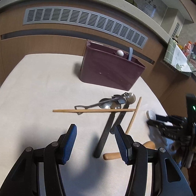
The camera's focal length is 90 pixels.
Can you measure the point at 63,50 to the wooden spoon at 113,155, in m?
Going straight from the point at 63,50 to the wooden spoon at 113,155 covers 0.417 m.
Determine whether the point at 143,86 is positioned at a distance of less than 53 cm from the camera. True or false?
True
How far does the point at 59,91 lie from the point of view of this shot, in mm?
From where the picture was taken, the point at 59,91 is about 210 mm away.
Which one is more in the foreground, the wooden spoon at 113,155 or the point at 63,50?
Checking the wooden spoon at 113,155 against the point at 63,50, the one with less depth is the wooden spoon at 113,155.
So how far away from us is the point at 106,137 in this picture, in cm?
The point at 106,137 appears at a camera distance of 16.8 cm.
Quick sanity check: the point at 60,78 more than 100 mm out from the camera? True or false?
True
